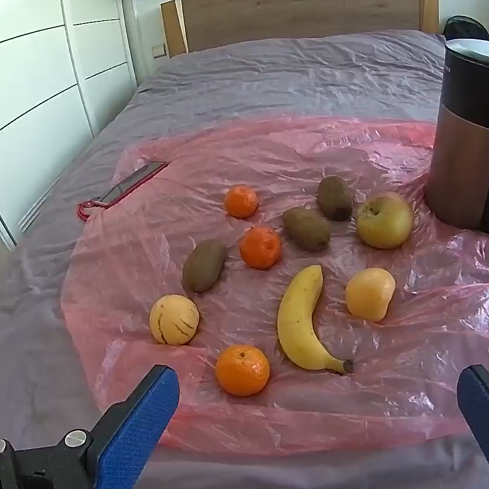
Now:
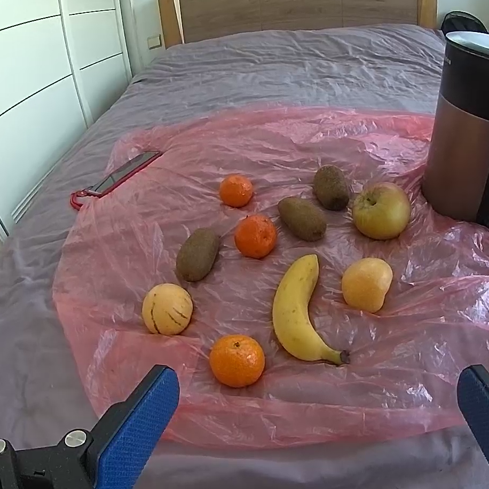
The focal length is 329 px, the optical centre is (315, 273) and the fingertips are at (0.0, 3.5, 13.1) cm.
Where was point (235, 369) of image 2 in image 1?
[240, 379]
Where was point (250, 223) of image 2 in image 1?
[255, 234]
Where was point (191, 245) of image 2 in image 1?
[197, 256]
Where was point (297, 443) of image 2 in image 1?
[301, 451]
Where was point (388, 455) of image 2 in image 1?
[391, 462]
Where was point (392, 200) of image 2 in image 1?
[395, 210]
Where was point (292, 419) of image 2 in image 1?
[296, 427]
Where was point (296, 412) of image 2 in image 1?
[300, 420]
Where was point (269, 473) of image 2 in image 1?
[274, 480]
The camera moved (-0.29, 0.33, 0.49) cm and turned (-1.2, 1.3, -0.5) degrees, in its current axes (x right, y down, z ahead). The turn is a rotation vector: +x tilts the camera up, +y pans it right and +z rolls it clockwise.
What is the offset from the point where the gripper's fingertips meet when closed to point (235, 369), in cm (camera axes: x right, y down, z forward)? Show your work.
Match in image 1: (240, 379)
Lens distortion: small
With the camera's turn undone = (240, 379) rotated by (1.2, -1.3, 0.5) degrees = (232, 371)
Shift in x = 232 − 235 = -3 px, too small to triangulate
Depth ≈ 24.1 cm
Right of the camera ≈ -6.2 cm
Down from the camera ≈ 7.4 cm
From the fingertips = (right, down, depth) − fingertips = (-6.2, 7.4, 24.1) − (0.0, 3.5, 13.1) = (-6.2, 3.9, 11.0) cm
Would closing now pinch that exact spot? no
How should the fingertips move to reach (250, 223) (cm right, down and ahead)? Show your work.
Match in image 1: (255, 234)
Lens distortion: small
With the camera's turn undone = (255, 234) rotated by (1.2, -1.3, 0.5) degrees = (247, 226)
Shift in x = 247 − 250 = -3 px, too small to triangulate
Depth ≈ 34.4 cm
Right of the camera ≈ -6.9 cm
Down from the camera ≈ -5.4 cm
From the fingertips = (right, down, depth) − fingertips = (-6.9, -5.4, 34.4) − (0.0, 3.5, 13.1) = (-6.9, -8.9, 21.3) cm
Would closing now pinch that exact spot? no
